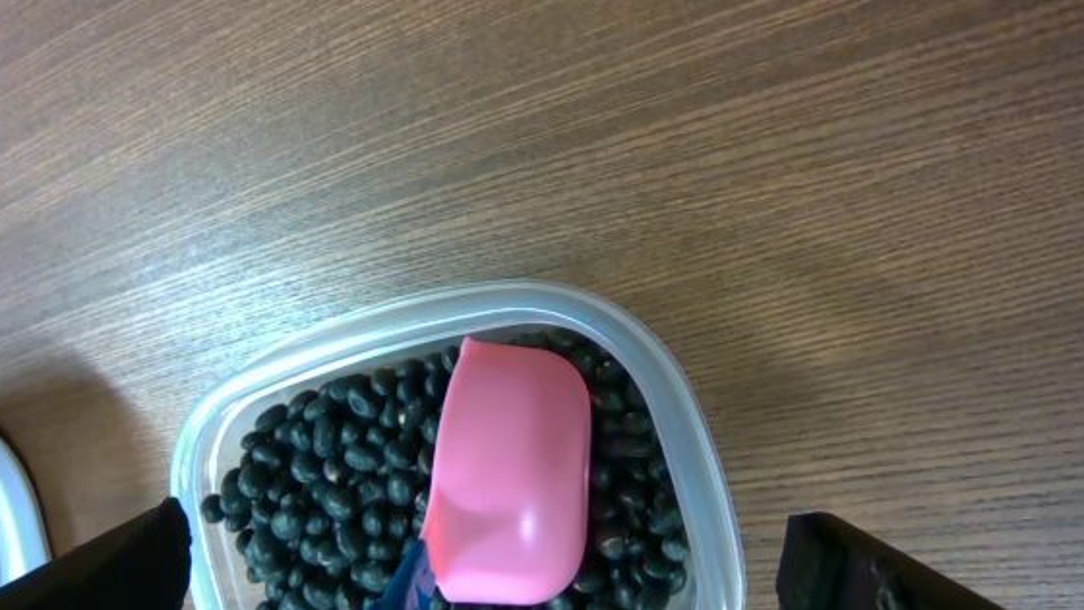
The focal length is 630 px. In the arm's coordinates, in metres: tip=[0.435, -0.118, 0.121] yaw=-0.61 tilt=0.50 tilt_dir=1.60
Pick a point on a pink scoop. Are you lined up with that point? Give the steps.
Pink scoop: at (508, 498)
Where the gripper would land: (588, 430)
Error right in the picture ≈ -0.016 m
Error up in the picture ≈ -0.014 m
Picture right, in the arm's axes = (cos(yaw), sin(yaw)) = (cos(-0.61), sin(-0.61)) = (0.820, -0.573)
Picture up, in the arm's axes = (-sin(yaw), cos(yaw)) = (0.573, 0.820)
Move = error right * picture right + error up * picture up = -0.016 * (0.820, -0.573) + (-0.014) * (0.573, 0.820) = (-0.021, -0.002) m
Target = tip + move = (0.435, -0.118) + (-0.021, -0.002) = (0.414, -0.120) m
Distance to move = sqrt((-0.021)^2 + (-0.002)^2) = 0.021 m
Lined up (within 0.02 m)? 0.021 >= 0.02, so no
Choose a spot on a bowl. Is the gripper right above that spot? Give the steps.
Bowl: at (409, 328)
Where the gripper would land: (588, 430)
Error right in the picture ≈ -0.047 m
Error up in the picture ≈ 0.028 m
Picture right, in the arm's axes = (cos(yaw), sin(yaw)) = (cos(-0.61), sin(-0.61)) = (0.820, -0.573)
Picture up, in the arm's axes = (-sin(yaw), cos(yaw)) = (0.573, 0.820)
Move = error right * picture right + error up * picture up = -0.047 * (0.820, -0.573) + 0.028 * (0.573, 0.820) = (-0.022, 0.050) m
Target = tip + move = (0.435, -0.118) + (-0.022, 0.050) = (0.413, -0.068) m
Distance to move = sqrt((-0.022)^2 + 0.050^2) = 0.055 m
Lined up (within 0.02 m)? 0.055 >= 0.02, so no
